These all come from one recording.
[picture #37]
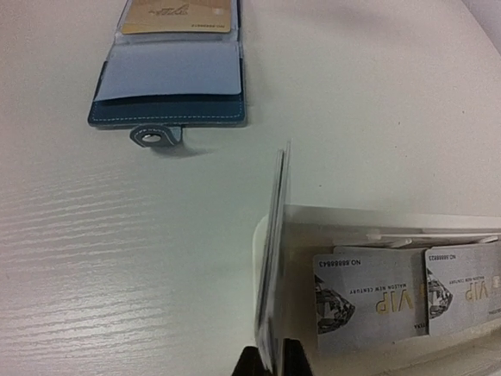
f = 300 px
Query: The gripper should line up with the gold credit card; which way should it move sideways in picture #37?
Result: left
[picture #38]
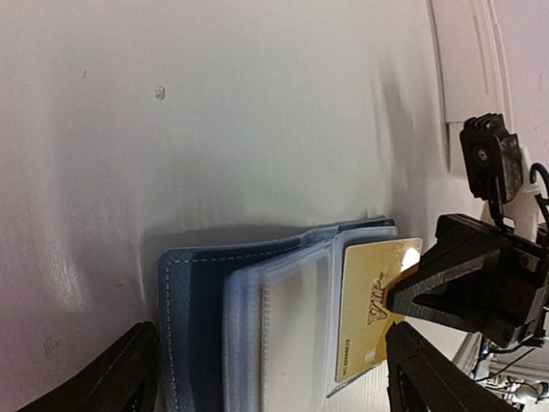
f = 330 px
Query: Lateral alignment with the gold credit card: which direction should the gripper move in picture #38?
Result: right
